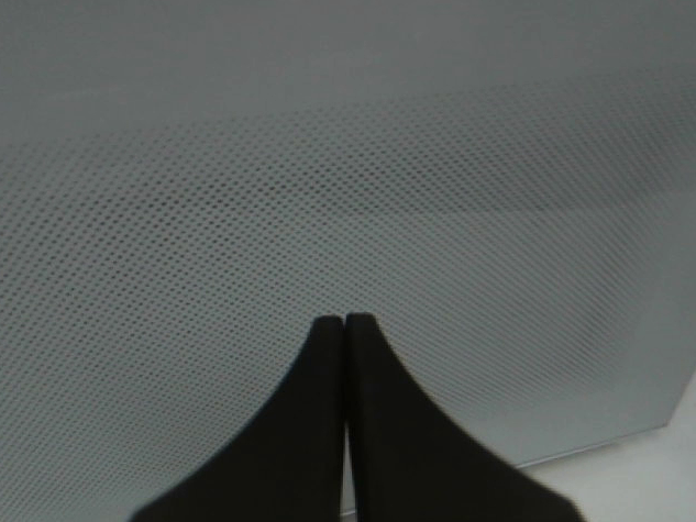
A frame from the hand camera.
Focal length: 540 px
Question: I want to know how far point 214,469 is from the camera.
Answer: 2.7in

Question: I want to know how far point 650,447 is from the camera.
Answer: 12.3in

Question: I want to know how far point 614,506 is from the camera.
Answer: 11.1in

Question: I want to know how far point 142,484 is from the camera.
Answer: 10.7in

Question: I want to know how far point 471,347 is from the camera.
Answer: 12.1in

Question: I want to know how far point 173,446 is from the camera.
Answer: 10.5in

